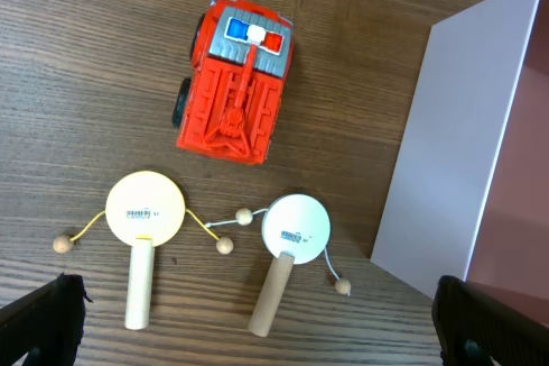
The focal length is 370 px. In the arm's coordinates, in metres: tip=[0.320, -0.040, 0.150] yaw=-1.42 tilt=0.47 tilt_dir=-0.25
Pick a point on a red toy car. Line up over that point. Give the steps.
Red toy car: pixel (228, 107)
Going straight down, the gripper lands at: (215, 206)
Error right in the picture ~ 0.002 m
Error up in the picture ~ 0.060 m
Picture right, in the arm's axes = (cos(yaw), sin(yaw)) = (cos(-1.42), sin(-1.42)) = (0.150, -0.989)
Picture up, in the arm's axes = (-sin(yaw), cos(yaw)) = (0.989, 0.150)
Move = error right * picture right + error up * picture up = 0.002 * (0.150, -0.989) + 0.060 * (0.989, 0.150) = (0.060, 0.007) m
Goal = tip + move = (0.320, -0.040) + (0.060, 0.007) = (0.380, -0.033) m
Distance to move = sqrt(0.060**2 + 0.007**2) = 0.060 m
Lined up before the move (within 0.02 m)? 0.060 >= 0.02, so no
